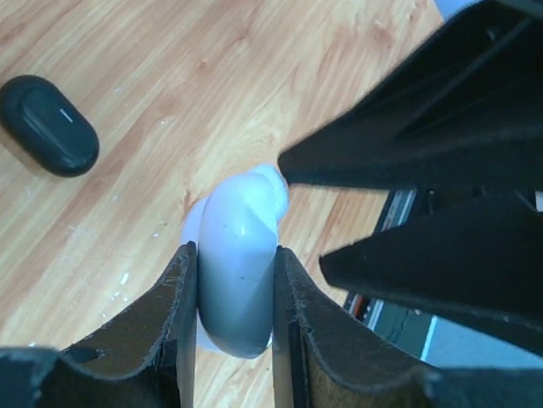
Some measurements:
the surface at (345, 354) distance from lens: 7.9 centimetres
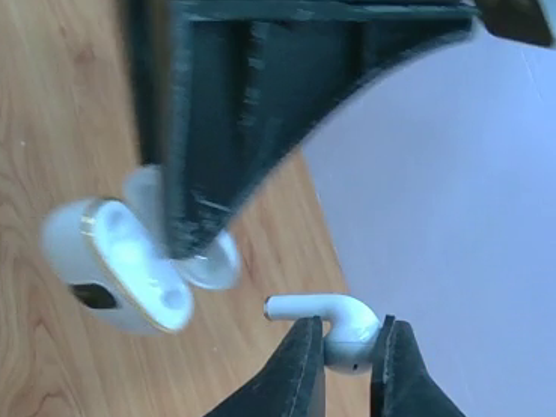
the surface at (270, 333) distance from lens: 51.9 centimetres
